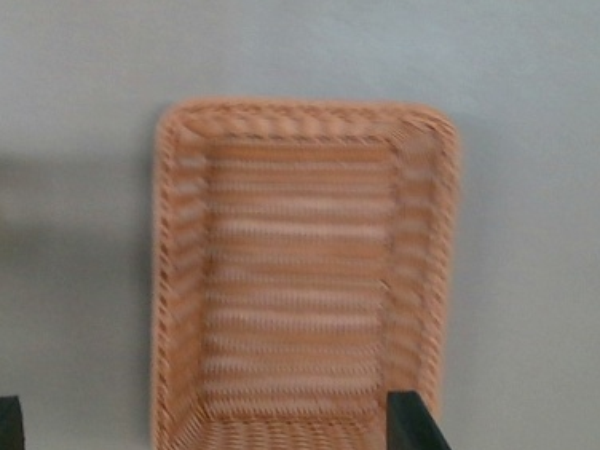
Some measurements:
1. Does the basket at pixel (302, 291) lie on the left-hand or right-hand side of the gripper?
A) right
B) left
A
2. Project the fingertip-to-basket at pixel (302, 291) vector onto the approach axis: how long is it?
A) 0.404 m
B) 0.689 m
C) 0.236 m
A
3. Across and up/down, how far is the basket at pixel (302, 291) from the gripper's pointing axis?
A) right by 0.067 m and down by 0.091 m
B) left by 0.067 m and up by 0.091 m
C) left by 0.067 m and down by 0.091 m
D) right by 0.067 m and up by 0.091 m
A
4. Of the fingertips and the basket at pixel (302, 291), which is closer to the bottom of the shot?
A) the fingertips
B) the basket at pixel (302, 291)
A
